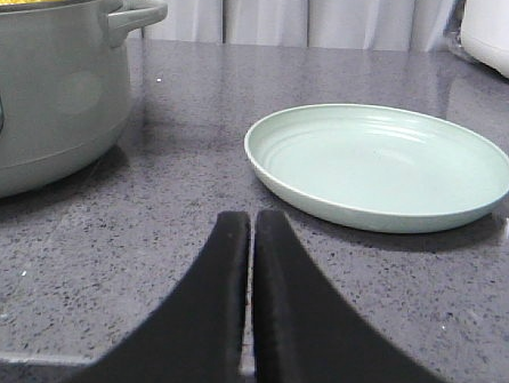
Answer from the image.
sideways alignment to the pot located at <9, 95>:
14.3 cm to the left
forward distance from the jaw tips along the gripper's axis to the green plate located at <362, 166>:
29.4 cm
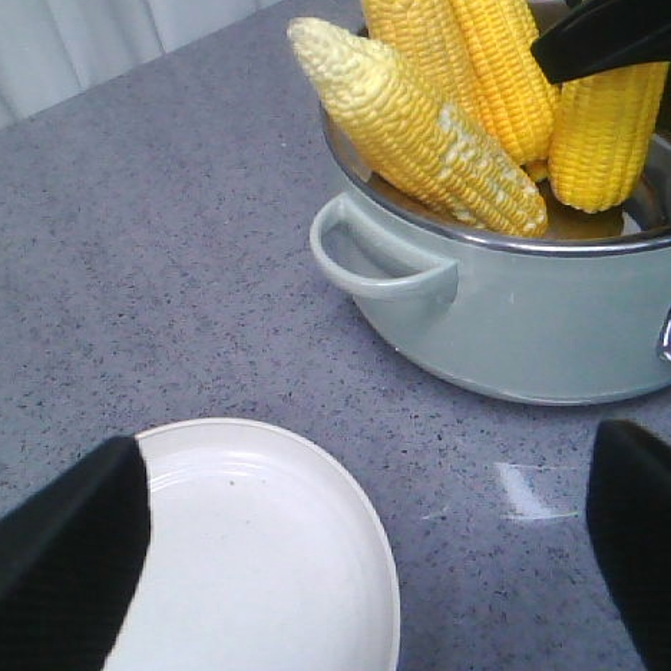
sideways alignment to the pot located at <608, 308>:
10.4 cm to the right
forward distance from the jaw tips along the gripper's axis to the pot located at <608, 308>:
17.2 cm
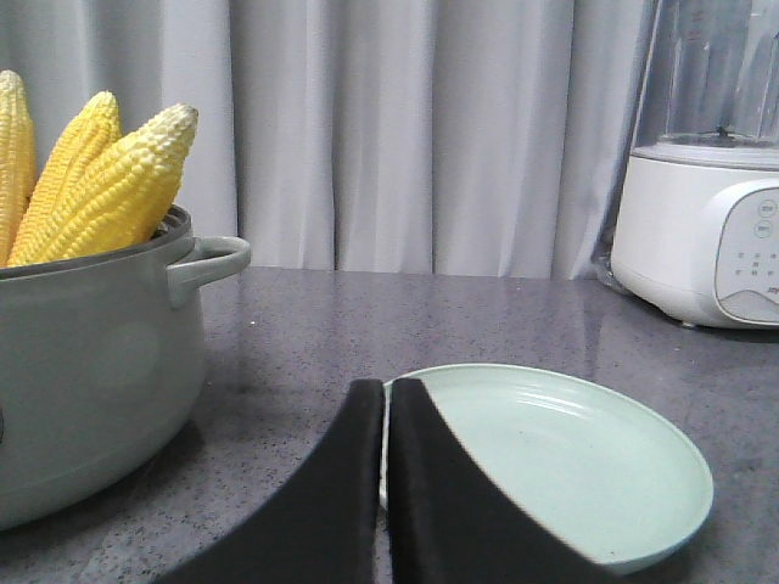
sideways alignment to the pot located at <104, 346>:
13.3 cm to the left
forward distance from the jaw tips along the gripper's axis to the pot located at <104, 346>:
15.5 cm
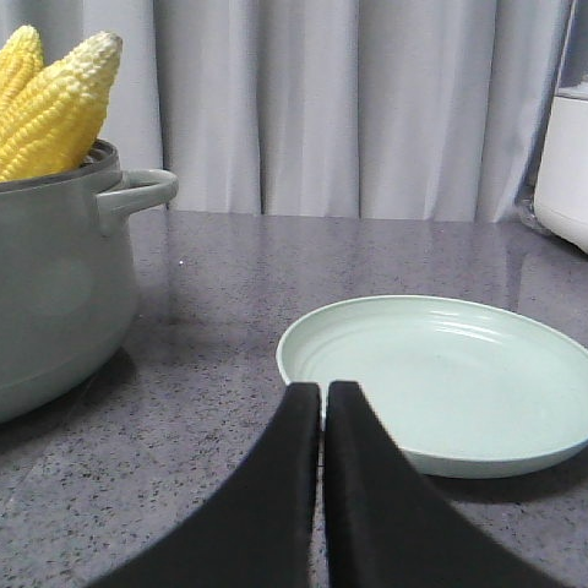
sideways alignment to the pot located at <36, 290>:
14.0 cm to the left
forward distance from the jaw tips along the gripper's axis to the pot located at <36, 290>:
17.8 cm
